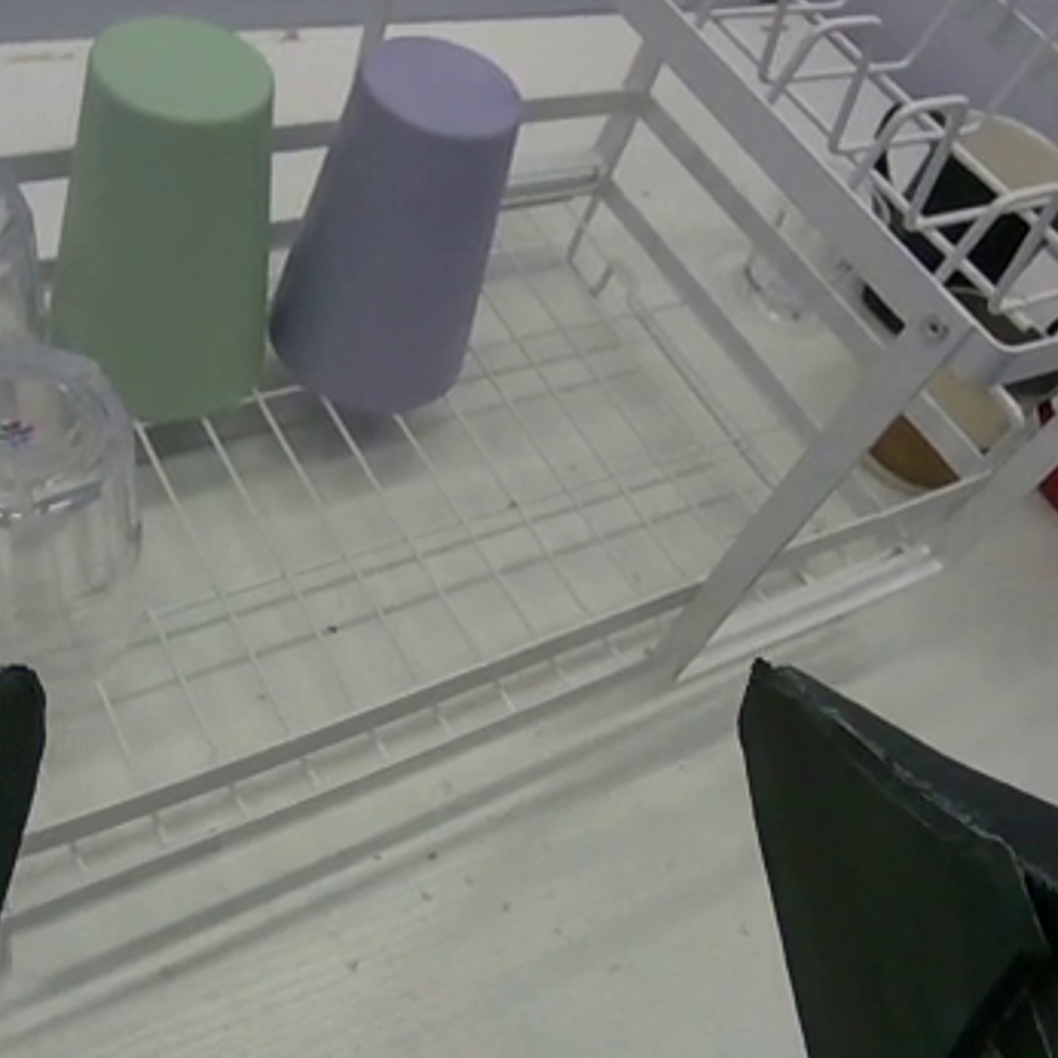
> Whats the length of the green tumbler seen at (x=166, y=224)
Round it.
About 14 cm, I think.
> How far is the dish rack seen at (x=643, y=499) located from the green tumbler seen at (x=166, y=224)? Round it.
Just about 27 cm.
> How long is the lavender tumbler seen at (x=389, y=255) from one end to the other? Round it.
Around 15 cm, longest side.
> will need to grip the green tumbler seen at (x=166, y=224), how wide is it
Round it.
Around 7 cm, I'd say.
